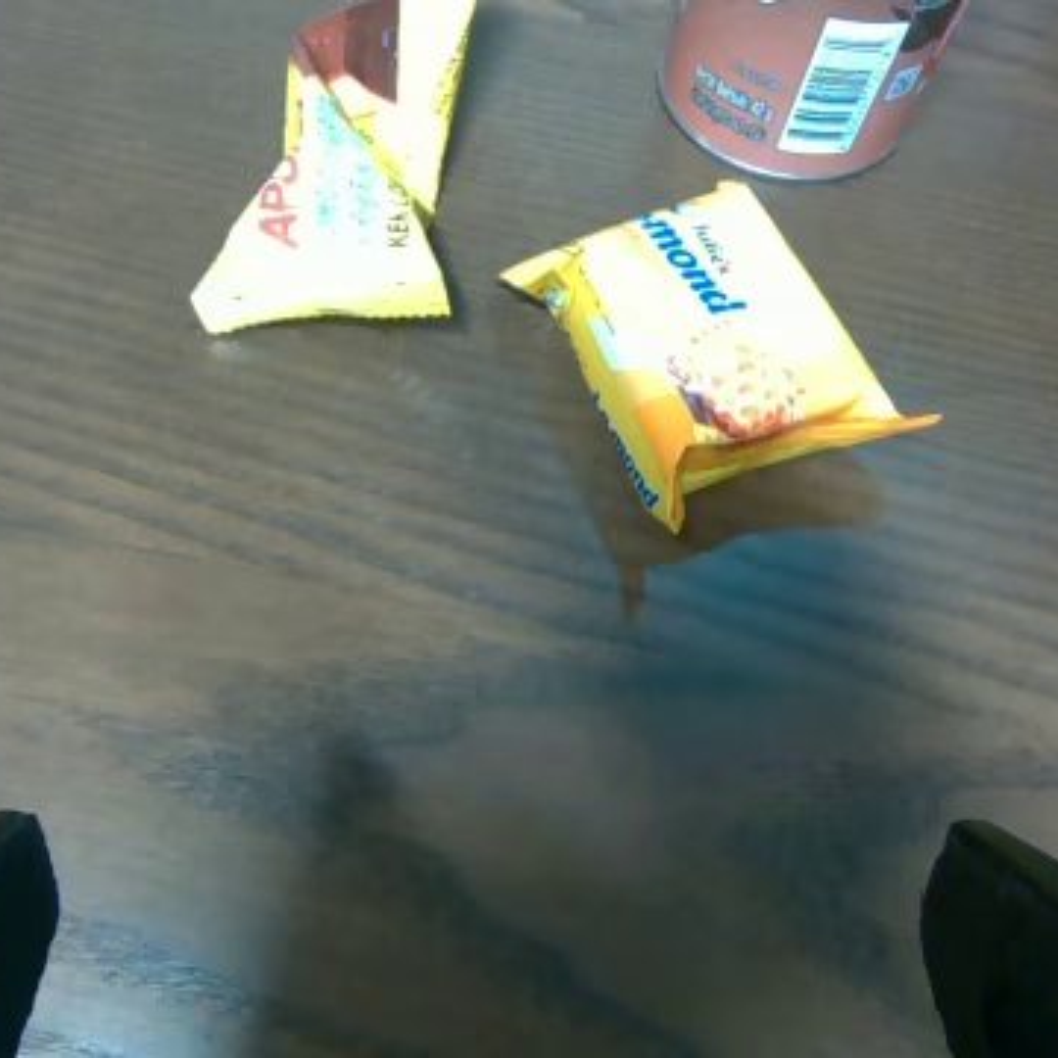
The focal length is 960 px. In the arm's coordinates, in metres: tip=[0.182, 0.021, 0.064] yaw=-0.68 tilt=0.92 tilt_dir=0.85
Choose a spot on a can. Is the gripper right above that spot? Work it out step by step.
Can: pixel (792, 74)
Where the gripper would land: (456, 924)
Gap right in the image ≈ 0.072 m
Gap up in the image ≈ 0.177 m
Image right, in the arm's axes = (cos(yaw), sin(yaw)) = (cos(-0.68), sin(-0.68)) = (0.778, -0.629)
Image up, in the arm's axes = (-sin(yaw), cos(yaw)) = (0.629, 0.778)
Move = gap right · image right + gap up · image up = 0.072 · (0.778, -0.629) + 0.177 · (0.629, 0.778) = (0.167, 0.092) m
Target = tip + move = (0.182, 0.021) + (0.167, 0.092) = (0.349, 0.113) m
Distance to move = √(0.167² + 0.092²) = 0.191 m
Lined up (within 0.02 m)? 0.191 ≥ 0.02, so no
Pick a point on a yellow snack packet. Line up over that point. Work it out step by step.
Yellow snack packet: pixel (733, 386)
Where the gripper would land: (456, 924)
Gap right in the image ≈ 0.051 m
Gap up in the image ≈ 0.096 m
Image right, in the arm's axes = (cos(yaw), sin(yaw)) = (cos(-0.68), sin(-0.68)) = (0.778, -0.629)
Image up, in the arm's axes = (-sin(yaw), cos(yaw)) = (0.629, 0.778)
Move = gap right · image right + gap up · image up = 0.051 · (0.778, -0.629) + 0.096 · (0.629, 0.778) = (0.100, 0.043) m
Target = tip + move = (0.182, 0.021) + (0.100, 0.043) = (0.282, 0.064) m
Distance to move = √(0.100² + 0.043²) = 0.109 m
Lined up before moving (within 0.02 m)? 0.109 ≥ 0.02, so no
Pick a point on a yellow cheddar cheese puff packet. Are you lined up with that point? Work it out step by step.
Yellow cheddar cheese puff packet: pixel (380, 48)
Where the gripper would land: (456, 924)
Gap right in the image ≈ -0.022 m
Gap up in the image ≈ 0.187 m
Image right, in the arm's axes = (cos(yaw), sin(yaw)) = (cos(-0.68), sin(-0.68)) = (0.778, -0.629)
Image up, in the arm's axes = (-sin(yaw), cos(yaw)) = (0.629, 0.778)
Move = gap right · image right + gap up · image up = -0.022 · (0.778, -0.629) + 0.187 · (0.629, 0.778) = (0.101, 0.159) m
Target = tip + move = (0.182, 0.021) + (0.101, 0.159) = (0.283, 0.180) m
Distance to move = √(0.101² + 0.159²) = 0.188 m
Lined up (within 0.02 m)? 0.188 ≥ 0.02, so no
